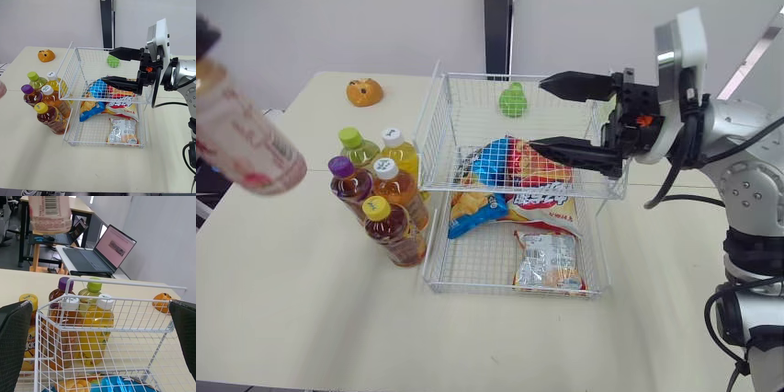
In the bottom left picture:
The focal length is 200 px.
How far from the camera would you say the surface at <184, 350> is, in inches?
3.7 in.
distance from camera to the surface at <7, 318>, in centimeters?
7.2 cm.
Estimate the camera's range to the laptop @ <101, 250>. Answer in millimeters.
1323 mm.
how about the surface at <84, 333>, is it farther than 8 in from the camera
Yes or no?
Yes.
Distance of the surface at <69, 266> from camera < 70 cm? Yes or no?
No.
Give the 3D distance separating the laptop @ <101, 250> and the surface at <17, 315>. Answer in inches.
50.4 in.
